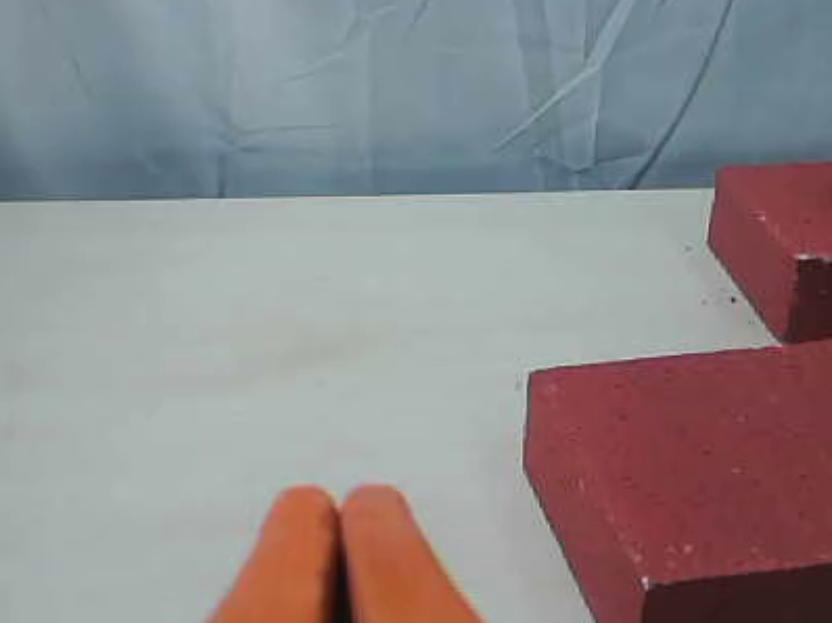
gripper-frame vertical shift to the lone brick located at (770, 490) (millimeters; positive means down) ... 107
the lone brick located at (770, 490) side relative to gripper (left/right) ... right
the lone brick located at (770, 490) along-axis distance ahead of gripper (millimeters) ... 194
